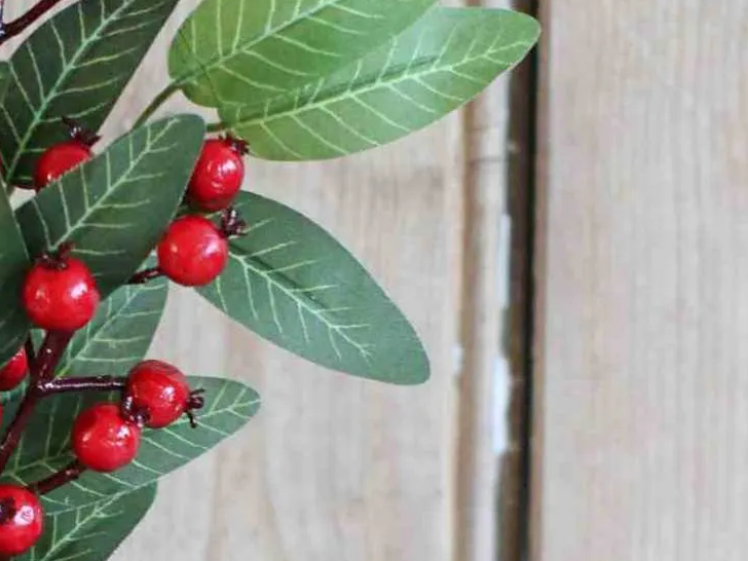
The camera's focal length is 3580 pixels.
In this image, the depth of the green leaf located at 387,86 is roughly 0.71 meters.
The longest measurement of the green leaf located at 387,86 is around 0.06 meters.
